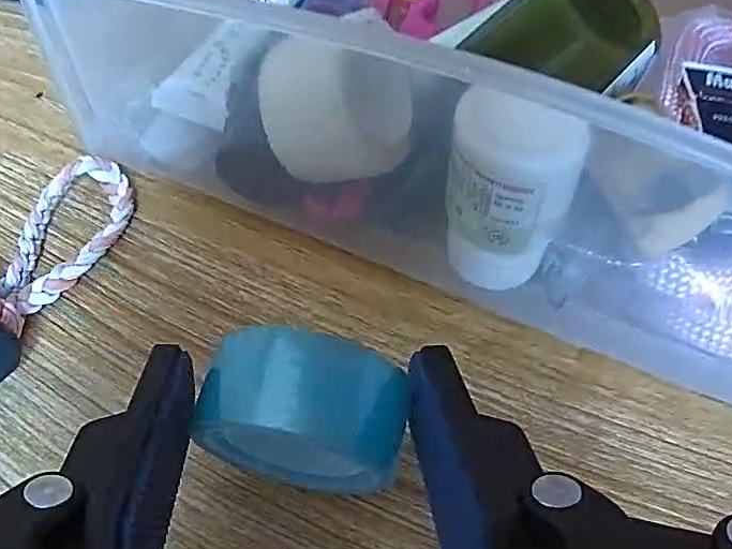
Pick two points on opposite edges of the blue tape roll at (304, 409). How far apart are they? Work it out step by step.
Physical size ≈ 3.5 cm
Edges: (204, 383), (402, 432)
Size in the image = √((402 - 204)² + (432 - 383)²) = 204 px
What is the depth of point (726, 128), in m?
0.135
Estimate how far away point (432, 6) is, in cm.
23.1
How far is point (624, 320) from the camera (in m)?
0.134
